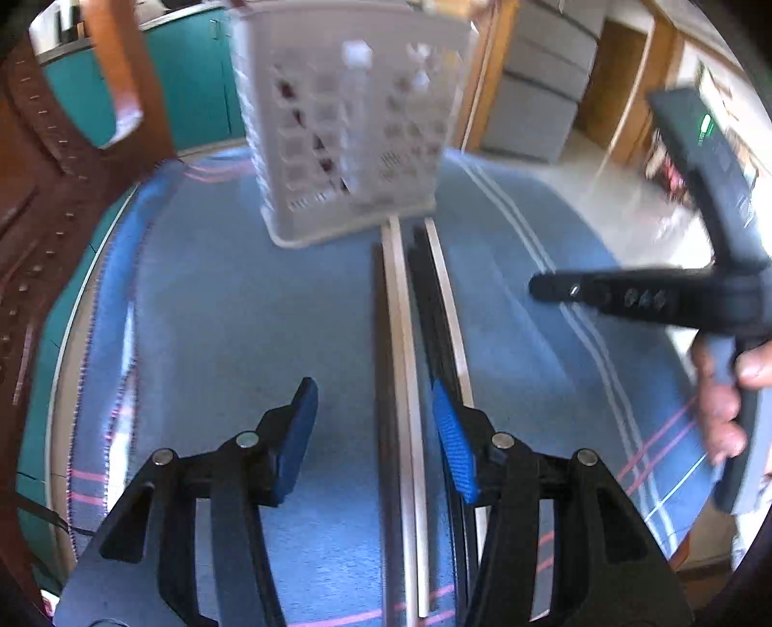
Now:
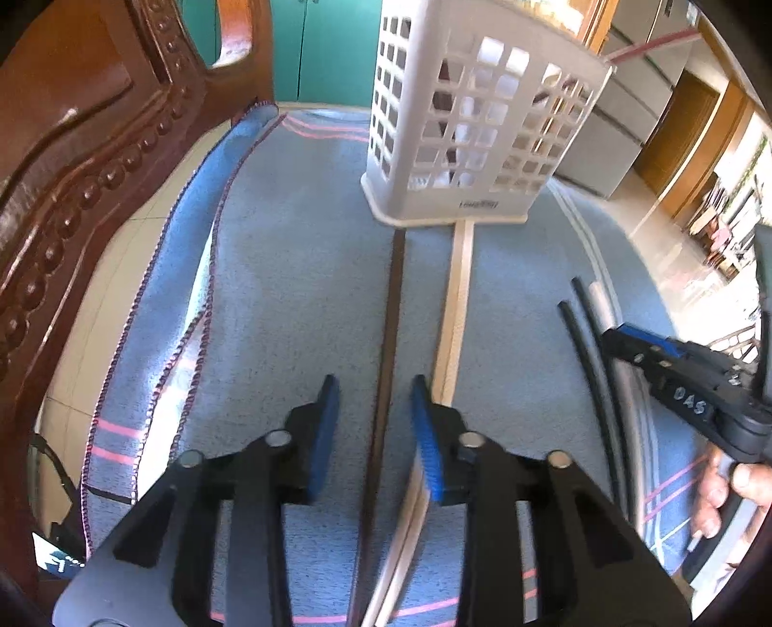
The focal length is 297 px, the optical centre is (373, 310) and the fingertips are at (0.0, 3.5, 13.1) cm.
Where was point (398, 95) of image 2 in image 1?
[254, 125]
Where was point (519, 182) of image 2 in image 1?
[408, 171]
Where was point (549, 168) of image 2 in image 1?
[439, 148]
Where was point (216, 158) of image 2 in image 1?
[133, 224]
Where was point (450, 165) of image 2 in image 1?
[328, 175]
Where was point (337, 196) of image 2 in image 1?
[244, 231]
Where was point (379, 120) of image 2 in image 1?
[253, 152]
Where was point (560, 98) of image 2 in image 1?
[423, 76]
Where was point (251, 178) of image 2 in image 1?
[161, 235]
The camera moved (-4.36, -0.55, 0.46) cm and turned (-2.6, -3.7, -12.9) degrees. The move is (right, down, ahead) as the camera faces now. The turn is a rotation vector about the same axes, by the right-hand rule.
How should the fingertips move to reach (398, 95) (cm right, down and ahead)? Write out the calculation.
Same point in image 1: (254, 125)
Lens distortion: too large to triangulate
Estimated depth ≈ 11.9 cm
Right of the camera ≈ 1.2 cm
Down from the camera ≈ -10.7 cm
Offset = (right, down, depth) - fingertips = (1.2, -10.7, 11.9) - (0.0, 3.5, 13.1) = (1.2, -14.2, -1.2) cm
Would closing now pinch that exact spot? no
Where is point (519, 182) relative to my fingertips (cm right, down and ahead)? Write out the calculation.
Same point in image 1: (408, 171)
Lens distortion: too large to triangulate
Estimated depth ≈ 17.5 cm
Right of the camera ≈ 10.2 cm
Down from the camera ≈ -9.0 cm
Offset = (right, down, depth) - fingertips = (10.2, -9.0, 17.5) - (0.0, 3.5, 13.1) = (10.2, -12.5, 4.4) cm
Would closing now pinch that exact spot? no
